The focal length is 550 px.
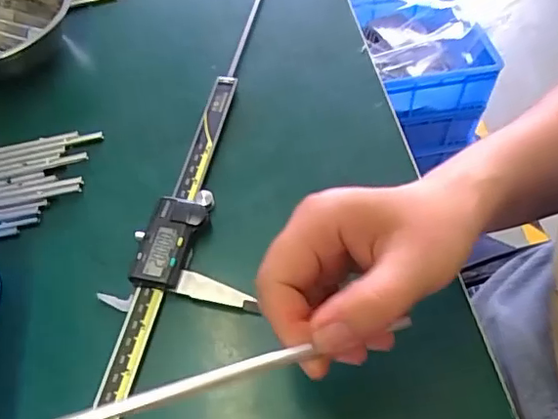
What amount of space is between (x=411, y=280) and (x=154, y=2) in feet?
1.22

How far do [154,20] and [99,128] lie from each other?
0.12 meters

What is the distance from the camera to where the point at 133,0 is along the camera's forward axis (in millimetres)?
481

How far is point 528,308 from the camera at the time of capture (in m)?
0.35

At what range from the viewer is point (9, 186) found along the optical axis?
367 millimetres

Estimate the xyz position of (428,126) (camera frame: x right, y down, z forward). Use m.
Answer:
(0.281, -0.162, 1.083)

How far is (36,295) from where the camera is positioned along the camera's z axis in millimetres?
330

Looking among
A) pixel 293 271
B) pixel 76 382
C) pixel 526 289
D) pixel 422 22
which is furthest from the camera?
pixel 422 22

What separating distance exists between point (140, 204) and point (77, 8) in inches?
8.99

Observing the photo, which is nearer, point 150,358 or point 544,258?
point 150,358

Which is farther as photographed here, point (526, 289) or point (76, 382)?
point (526, 289)

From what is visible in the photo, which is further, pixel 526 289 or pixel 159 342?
pixel 526 289

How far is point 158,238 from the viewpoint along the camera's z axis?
1.095 feet

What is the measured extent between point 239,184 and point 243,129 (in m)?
0.04

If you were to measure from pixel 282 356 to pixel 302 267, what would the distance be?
37 millimetres

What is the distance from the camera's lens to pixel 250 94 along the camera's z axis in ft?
1.34

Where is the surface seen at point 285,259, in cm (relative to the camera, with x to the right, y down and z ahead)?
(0.2, 2.0, 23.4)

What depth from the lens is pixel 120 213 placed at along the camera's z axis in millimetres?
355

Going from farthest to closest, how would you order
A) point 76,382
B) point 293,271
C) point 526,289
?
1. point 526,289
2. point 76,382
3. point 293,271

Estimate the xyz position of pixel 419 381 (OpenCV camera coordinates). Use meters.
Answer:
(0.072, 0.089, 0.303)

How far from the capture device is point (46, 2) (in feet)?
1.43

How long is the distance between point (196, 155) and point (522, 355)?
226 mm

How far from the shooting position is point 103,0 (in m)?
0.48
